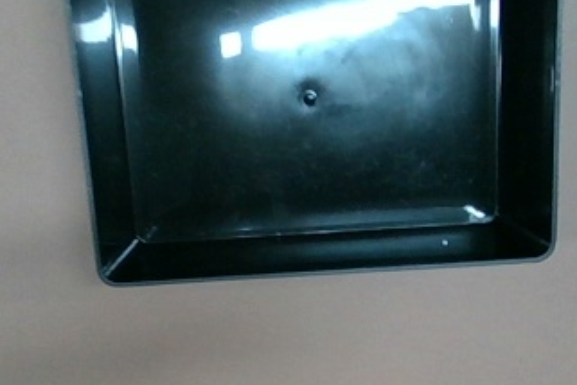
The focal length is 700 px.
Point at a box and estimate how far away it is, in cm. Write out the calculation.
Pixel: (99, 130)
Endpoints: (81, 104), (558, 72)
Span in the image = √((558 - 81)² + (104 - 72)²) = 478 px
True span ≈ 33.0 cm
Distance = focal length · true span / span in the image = 700 · 33.0 / 478 = 48.3 cm
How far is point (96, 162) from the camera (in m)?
0.495
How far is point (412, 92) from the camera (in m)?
0.552
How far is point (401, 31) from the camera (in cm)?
54.2
